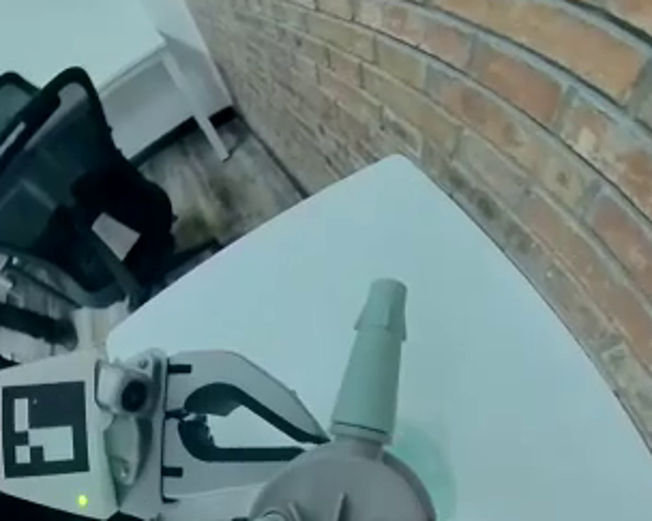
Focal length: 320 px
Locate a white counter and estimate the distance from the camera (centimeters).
(522, 374), 33 centimeters
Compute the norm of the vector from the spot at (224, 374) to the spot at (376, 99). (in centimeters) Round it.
52 centimeters
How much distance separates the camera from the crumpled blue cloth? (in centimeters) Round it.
Not in frame
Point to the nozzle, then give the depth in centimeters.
(369, 350), 12 centimeters
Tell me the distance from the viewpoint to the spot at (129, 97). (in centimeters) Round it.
186 centimeters
